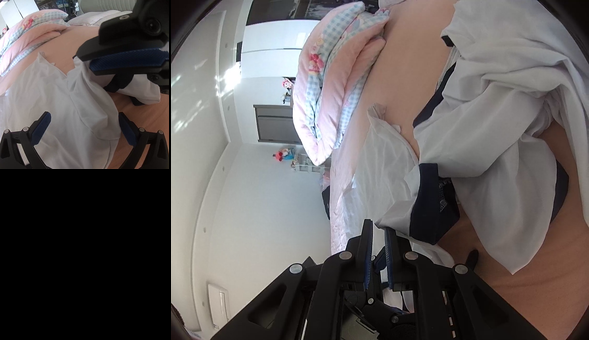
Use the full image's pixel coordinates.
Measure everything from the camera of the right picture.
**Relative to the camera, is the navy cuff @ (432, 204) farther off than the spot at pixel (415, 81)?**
no

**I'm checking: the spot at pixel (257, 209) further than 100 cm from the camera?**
yes

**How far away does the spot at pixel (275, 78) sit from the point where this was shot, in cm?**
Close to 158.9 cm.

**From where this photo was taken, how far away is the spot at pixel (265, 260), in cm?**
About 159.6 cm from the camera.

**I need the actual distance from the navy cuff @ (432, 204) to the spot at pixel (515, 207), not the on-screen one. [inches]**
My estimate is 2.3 in.

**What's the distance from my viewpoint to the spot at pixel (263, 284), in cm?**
Roughly 137.3 cm from the viewpoint.

